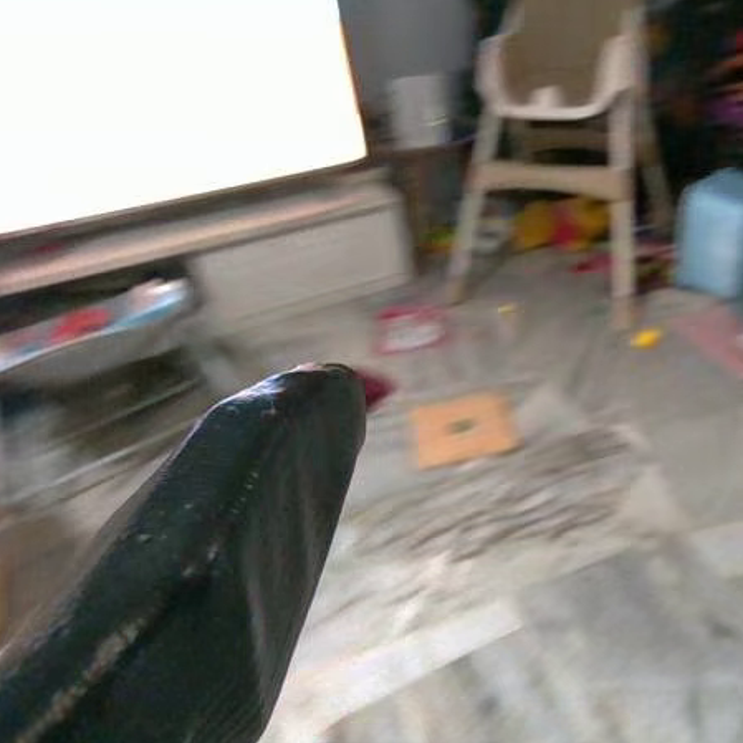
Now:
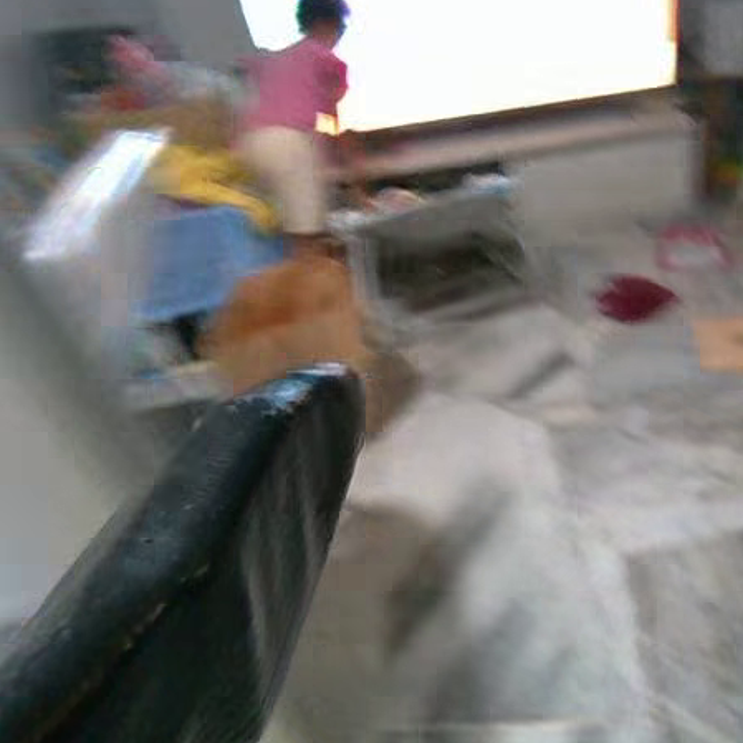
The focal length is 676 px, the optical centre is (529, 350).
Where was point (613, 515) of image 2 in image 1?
[313, 675]
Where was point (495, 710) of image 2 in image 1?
out of view
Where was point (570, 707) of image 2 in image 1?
out of view
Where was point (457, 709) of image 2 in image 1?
out of view
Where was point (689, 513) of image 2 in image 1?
[399, 651]
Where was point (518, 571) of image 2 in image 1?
out of view
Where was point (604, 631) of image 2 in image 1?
out of view
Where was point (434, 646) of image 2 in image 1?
out of view
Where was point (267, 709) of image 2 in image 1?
on the gripper
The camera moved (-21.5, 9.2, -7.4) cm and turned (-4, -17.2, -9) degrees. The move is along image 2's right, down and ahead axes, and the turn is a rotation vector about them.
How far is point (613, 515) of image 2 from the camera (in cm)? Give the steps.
Same point in image 1: (313, 675)
Lens distortion: small
With the camera's turn undone = (313, 675) rotated by (4, 17.2, 9) degrees = (485, 583)
Disparity in x = 485 - 613 = -128 px
Pixels from centre = 485 - 529 = -44 px
Depth = (focal length * move right - pixels from centre * move ahead) / disparity = (676 * (-21.5) - (-44) * (-7.4)) / (-128) = (-14534 - 325.6) / (-128) = -14859.6 / (-128) = 116.1 cm
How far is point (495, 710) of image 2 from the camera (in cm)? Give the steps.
Same point in image 1: out of view, so can't triangulate
Depth ≈ 89.6 cm
